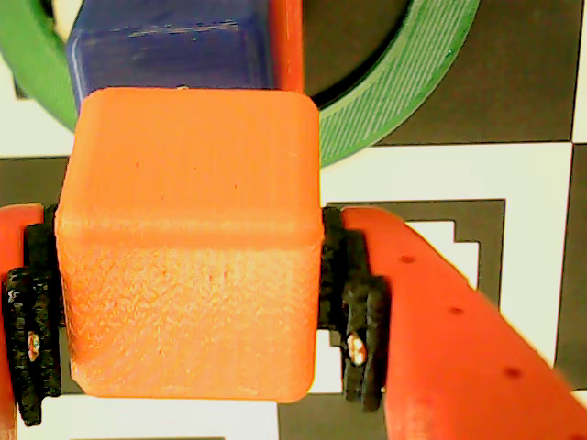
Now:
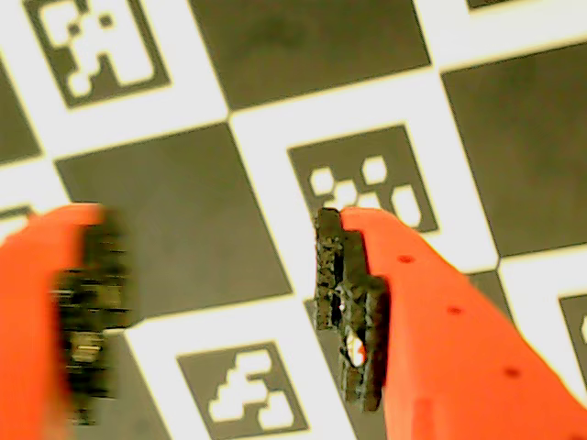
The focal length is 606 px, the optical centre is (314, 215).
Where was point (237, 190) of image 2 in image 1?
hidden
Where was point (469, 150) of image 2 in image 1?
hidden
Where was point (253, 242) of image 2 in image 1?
hidden
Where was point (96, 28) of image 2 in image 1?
out of view
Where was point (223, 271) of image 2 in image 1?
hidden
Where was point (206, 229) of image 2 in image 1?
hidden
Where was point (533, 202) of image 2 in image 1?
hidden
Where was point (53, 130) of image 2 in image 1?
out of view
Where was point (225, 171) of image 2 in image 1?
hidden
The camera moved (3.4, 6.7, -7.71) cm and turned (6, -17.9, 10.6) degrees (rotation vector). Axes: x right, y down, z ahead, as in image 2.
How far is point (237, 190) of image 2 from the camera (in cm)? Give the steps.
Match in image 1: hidden, so can't triangulate
Depth by eye: about 30.8 cm
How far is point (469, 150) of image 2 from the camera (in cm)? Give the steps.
Match in image 1: hidden, so can't triangulate
Depth by eye: about 28.0 cm
